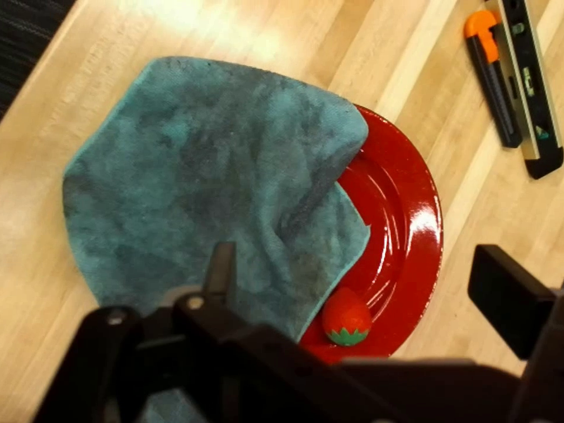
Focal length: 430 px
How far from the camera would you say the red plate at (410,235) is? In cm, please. 42.0cm from the camera.
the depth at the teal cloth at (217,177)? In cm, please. Approximately 34.0cm.
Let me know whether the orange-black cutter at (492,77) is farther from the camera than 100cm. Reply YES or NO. NO
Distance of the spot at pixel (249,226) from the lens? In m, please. Its depth is about 0.345m.
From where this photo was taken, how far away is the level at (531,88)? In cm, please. About 47.1cm.
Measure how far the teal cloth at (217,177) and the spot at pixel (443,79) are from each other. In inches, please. I get 10.4in.
